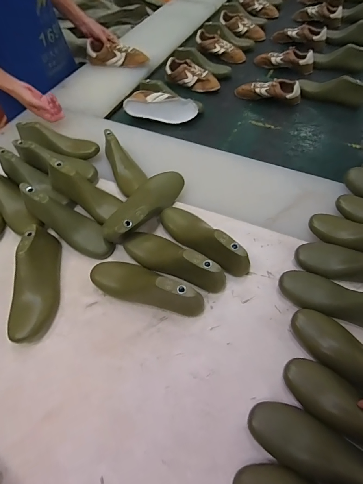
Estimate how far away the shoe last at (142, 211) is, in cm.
65.8
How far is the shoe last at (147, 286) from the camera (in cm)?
55.9
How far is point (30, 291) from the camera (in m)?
0.55
